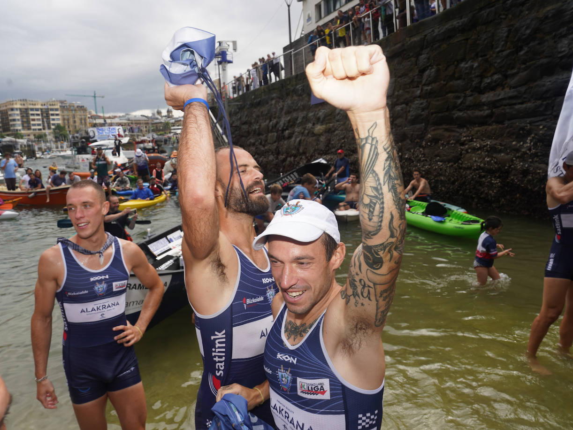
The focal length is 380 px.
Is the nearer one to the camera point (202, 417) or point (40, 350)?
point (202, 417)

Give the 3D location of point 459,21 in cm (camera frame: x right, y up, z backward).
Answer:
(533, 598, -1185)

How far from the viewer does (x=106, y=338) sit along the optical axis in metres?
3.01

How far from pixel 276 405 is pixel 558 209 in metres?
3.51

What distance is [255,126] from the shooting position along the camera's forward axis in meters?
26.7

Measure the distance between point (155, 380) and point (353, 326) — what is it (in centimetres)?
431

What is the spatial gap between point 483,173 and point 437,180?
1.76 metres

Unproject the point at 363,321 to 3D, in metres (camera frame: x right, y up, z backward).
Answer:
(0.28, -0.39, -1.41)

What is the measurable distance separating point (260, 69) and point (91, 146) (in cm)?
2148

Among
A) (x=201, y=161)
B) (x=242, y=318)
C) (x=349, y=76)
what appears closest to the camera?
(x=349, y=76)

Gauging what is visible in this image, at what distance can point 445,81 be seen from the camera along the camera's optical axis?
12.7m

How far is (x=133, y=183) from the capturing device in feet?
83.1

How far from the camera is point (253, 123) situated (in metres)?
26.9

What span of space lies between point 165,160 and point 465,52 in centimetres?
2452

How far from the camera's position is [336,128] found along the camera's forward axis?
61.4 feet

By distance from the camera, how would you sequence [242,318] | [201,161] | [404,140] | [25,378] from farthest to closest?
[404,140] > [25,378] > [242,318] > [201,161]

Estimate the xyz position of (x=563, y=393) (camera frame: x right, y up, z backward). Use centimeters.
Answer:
(291, -188, -407)

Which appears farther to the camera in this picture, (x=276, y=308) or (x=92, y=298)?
(x=92, y=298)

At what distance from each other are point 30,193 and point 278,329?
69.6 feet

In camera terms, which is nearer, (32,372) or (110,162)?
(32,372)

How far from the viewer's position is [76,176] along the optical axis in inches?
760

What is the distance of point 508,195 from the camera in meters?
11.3

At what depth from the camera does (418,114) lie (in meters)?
13.7
